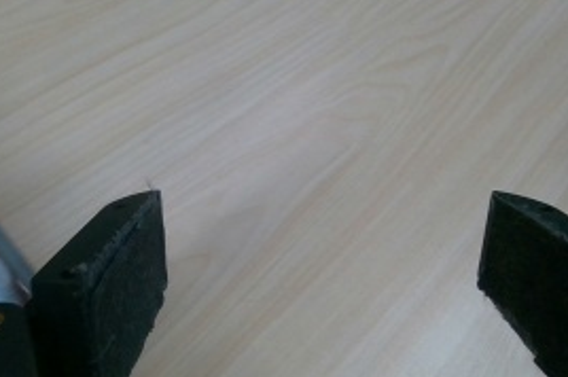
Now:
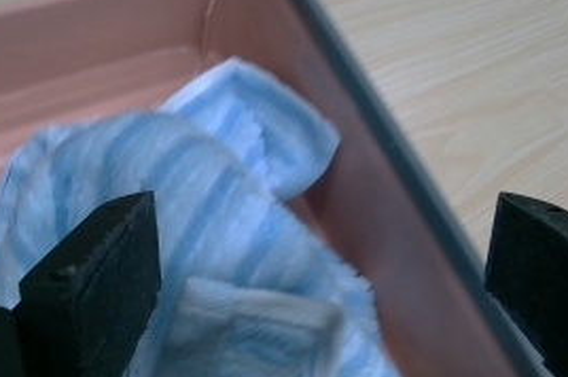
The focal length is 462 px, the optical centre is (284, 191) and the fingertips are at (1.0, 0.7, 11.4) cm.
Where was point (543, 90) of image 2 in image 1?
[326, 111]
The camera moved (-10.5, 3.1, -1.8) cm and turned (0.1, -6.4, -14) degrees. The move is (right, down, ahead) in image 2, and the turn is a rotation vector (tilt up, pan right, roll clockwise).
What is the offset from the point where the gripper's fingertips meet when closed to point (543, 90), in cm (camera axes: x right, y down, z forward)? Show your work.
Same point in image 1: (326, 111)
Lens distortion: small
Without the rotation = (326, 111) rotated by (-0.1, 6.4, 14) degrees = (397, 129)
Shift in x = 397 - 543 = -146 px
Pixels from centre = 397 - 284 = 113 px
Depth = (focal length * move right - pixels from centre * move ahead) / shift = (462 * (-10.5) - 113 * (-1.8)) / (-146) = (-4851 - (-203.4)) / (-146) = -4647.6 / (-146) = 31.8 cm
Right of the camera ~ 18.0 cm
Down from the camera ~ -7.0 cm
Offset = (right, down, depth) - fingertips = (18.0, -7.0, 31.8) - (1.0, 0.7, 11.4) = (17.0, -7.7, 20.4) cm
Would the fingertips close on that exact spot? no
